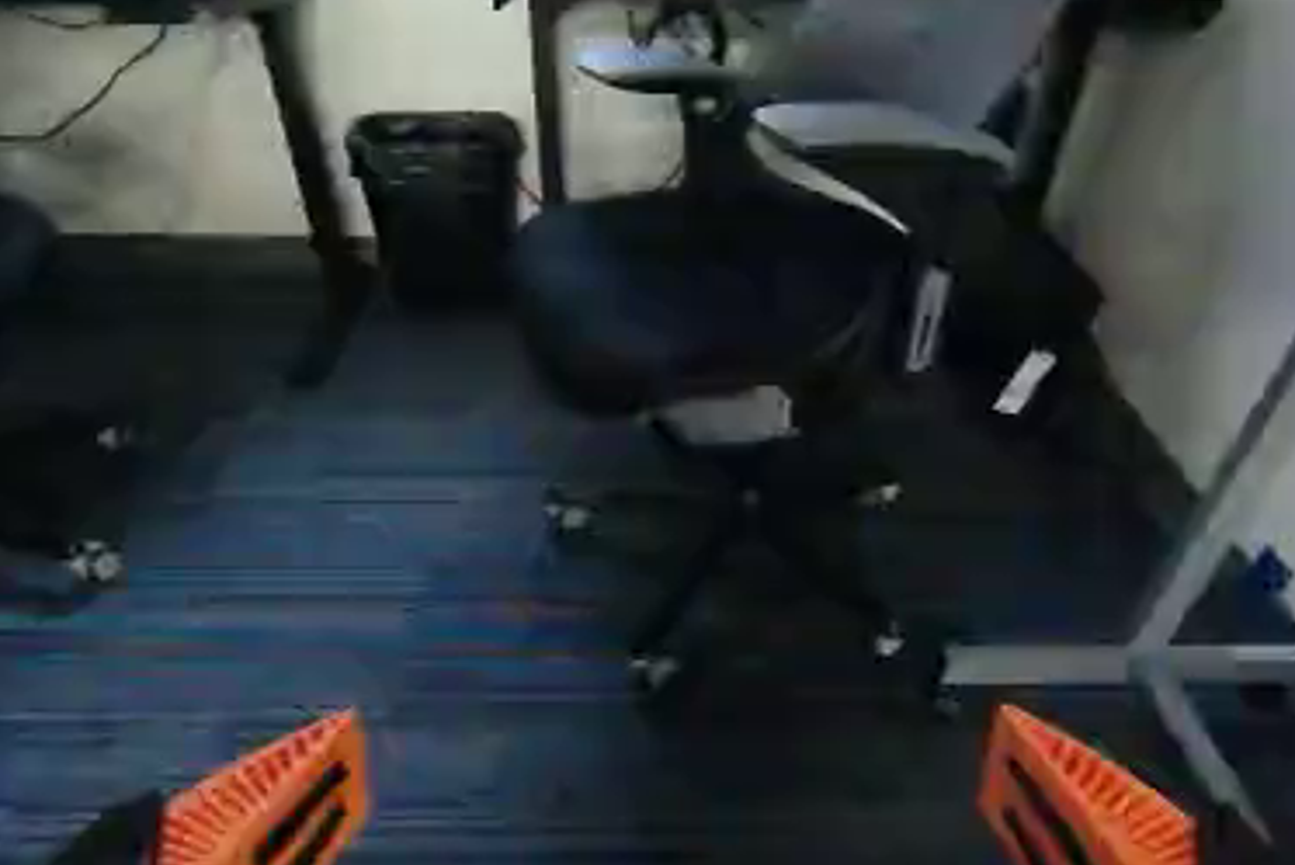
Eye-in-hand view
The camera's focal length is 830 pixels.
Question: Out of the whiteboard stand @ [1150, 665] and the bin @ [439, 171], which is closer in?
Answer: The whiteboard stand.

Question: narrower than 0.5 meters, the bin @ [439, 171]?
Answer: Yes.

